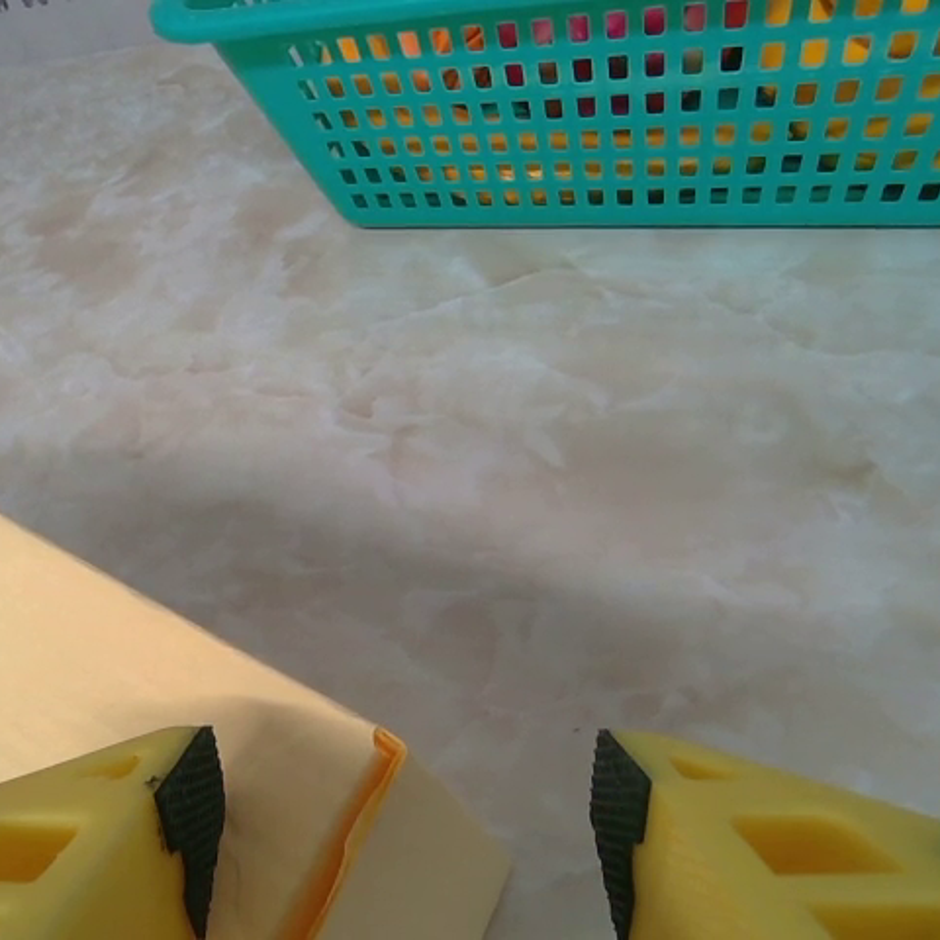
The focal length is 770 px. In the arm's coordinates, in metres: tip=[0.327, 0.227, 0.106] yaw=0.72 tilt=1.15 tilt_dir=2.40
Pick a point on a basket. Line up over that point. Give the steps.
Basket: pixel (429, 112)
Where the gripper would land: (410, 769)
Offset right in the image ≈ 0.002 m
Offset up in the image ≈ 0.235 m
Image right, in the arm's axes = (cos(yaw), sin(yaw)) = (cos(0.72), sin(0.72)) = (0.752, 0.659)
Image up, in the arm's axes = (-sin(yaw), cos(yaw)) = (-0.659, 0.752)
Move = offset right × image right + offset up × image up = 0.002 × (0.752, 0.659) + 0.235 × (-0.659, 0.752) = (-0.153, 0.178) m
Target = tip + move = (0.327, 0.227) + (-0.153, 0.178) = (0.174, 0.405) m
Distance to move = √((-0.153)² + 0.178²) = 0.235 m
Lined up already (within 0.02 m)? 0.235 ≥ 0.02, so no
